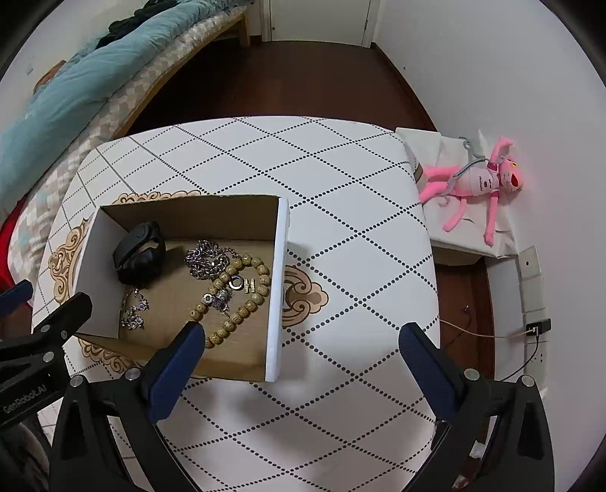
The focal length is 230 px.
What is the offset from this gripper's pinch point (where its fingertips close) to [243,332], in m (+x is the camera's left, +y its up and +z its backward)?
(0.050, -0.026, -0.054)

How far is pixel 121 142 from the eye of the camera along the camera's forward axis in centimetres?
26.9

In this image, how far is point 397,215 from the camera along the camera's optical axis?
229 mm

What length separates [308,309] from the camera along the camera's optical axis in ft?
0.638

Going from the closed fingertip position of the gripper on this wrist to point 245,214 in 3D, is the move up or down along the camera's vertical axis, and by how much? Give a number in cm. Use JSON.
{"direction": "up", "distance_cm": 6.8}

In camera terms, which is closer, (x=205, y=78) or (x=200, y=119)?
(x=200, y=119)

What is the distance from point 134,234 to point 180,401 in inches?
5.94

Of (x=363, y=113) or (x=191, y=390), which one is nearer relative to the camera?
(x=191, y=390)

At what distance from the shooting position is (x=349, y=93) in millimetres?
1000

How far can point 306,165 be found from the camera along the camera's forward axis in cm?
24.8

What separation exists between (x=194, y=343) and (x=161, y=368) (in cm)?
2.5

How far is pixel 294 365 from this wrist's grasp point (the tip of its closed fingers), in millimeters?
72

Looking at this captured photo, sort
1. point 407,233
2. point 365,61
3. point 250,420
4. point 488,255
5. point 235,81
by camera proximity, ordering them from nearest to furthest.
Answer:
1. point 250,420
2. point 407,233
3. point 488,255
4. point 235,81
5. point 365,61

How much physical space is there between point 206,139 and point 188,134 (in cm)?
3.6

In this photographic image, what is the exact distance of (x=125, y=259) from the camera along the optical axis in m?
0.153

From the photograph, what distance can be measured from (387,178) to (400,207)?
40mm

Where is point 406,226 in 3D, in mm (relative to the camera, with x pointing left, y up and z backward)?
(-109, 32, -225)

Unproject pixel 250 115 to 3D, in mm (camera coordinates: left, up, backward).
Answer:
(231, 641, -899)

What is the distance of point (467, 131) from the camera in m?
0.598

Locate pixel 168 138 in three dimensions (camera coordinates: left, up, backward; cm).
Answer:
(19.2, 17.1, -26.5)

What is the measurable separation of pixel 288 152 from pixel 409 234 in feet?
0.541

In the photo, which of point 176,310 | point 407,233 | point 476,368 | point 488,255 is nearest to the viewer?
point 176,310

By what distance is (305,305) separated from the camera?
19.5 centimetres

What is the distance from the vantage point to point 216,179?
23.9cm

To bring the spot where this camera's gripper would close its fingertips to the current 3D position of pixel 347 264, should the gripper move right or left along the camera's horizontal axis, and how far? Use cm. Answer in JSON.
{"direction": "right", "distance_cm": 4.1}

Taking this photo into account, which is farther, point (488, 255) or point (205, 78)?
point (205, 78)

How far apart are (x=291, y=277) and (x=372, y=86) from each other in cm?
139.5
